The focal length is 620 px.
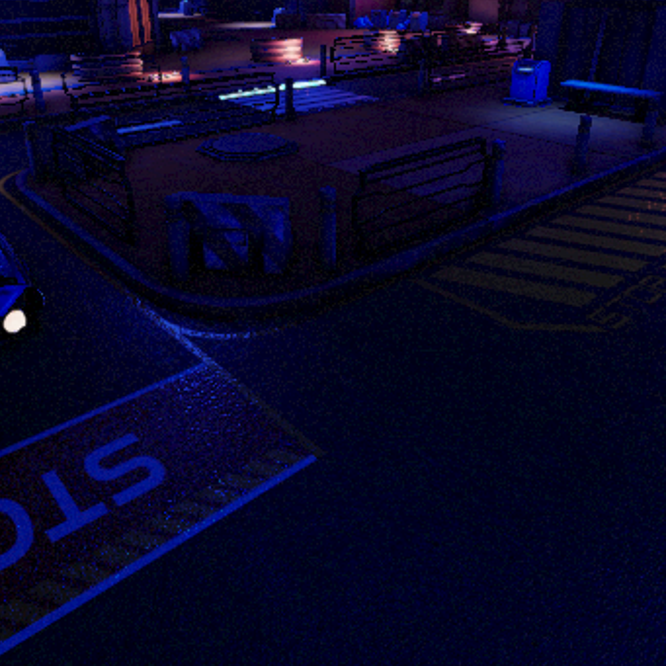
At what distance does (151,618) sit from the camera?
4.25m

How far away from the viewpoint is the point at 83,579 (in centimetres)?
448

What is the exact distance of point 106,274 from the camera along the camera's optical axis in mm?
8308

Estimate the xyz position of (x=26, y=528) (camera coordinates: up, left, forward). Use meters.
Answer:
(-1.38, 2.24, 4.82)

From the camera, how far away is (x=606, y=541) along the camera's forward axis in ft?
15.6

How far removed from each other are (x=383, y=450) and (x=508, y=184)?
7113 millimetres

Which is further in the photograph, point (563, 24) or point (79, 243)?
point (563, 24)

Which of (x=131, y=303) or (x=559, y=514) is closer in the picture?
(x=559, y=514)

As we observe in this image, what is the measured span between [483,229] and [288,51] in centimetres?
1869

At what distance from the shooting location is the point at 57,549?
4670mm

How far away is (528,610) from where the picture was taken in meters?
4.30

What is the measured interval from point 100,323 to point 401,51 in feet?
66.7

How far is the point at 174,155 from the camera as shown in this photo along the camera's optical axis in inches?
493

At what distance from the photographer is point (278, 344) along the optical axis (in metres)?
6.89

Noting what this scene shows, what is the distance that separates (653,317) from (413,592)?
4811mm

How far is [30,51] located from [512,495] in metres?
24.0

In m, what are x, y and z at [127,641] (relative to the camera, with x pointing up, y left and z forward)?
(-1.83, 1.25, 4.12)

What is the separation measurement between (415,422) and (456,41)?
24.7 meters

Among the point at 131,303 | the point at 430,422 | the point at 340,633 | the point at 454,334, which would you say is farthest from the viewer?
the point at 131,303

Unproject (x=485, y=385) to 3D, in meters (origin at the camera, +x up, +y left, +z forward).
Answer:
(-0.47, -1.49, 6.29)

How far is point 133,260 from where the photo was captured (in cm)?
823

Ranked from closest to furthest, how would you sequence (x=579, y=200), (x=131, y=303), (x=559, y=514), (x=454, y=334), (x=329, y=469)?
1. (x=559, y=514)
2. (x=329, y=469)
3. (x=454, y=334)
4. (x=131, y=303)
5. (x=579, y=200)

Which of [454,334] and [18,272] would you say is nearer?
[18,272]
